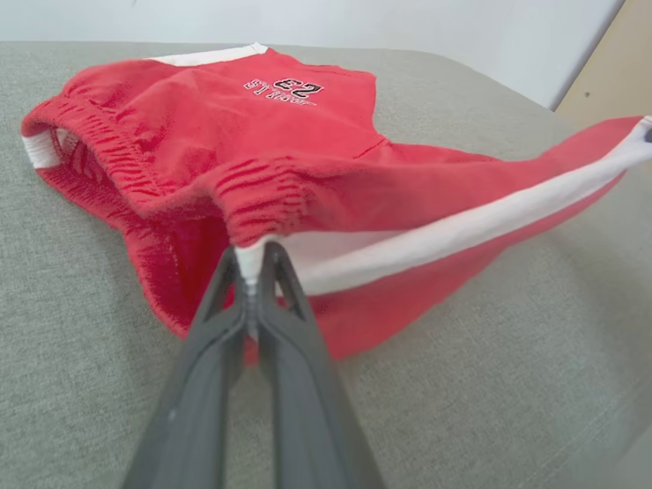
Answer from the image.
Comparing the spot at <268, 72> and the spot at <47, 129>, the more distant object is the spot at <268, 72>.
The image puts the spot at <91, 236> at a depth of 7.5 inches.
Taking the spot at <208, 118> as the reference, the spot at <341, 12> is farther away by 21.7 inches.
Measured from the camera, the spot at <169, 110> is 8.0 inches away.
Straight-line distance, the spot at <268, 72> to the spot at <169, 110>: 7.9 inches.
